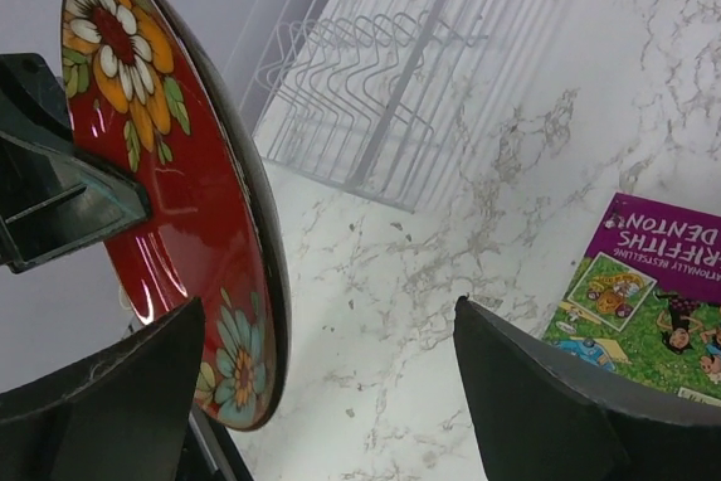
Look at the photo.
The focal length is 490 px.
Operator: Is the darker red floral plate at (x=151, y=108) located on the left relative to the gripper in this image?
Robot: Yes.
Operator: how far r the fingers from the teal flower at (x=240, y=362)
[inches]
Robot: About 1.5in.
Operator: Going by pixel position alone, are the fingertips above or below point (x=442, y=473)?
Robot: Above.
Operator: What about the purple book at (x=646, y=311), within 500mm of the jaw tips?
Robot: Yes.
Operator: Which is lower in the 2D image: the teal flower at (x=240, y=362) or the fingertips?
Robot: The teal flower at (x=240, y=362).
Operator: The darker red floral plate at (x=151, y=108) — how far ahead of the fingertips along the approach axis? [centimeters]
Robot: About 6.3cm.
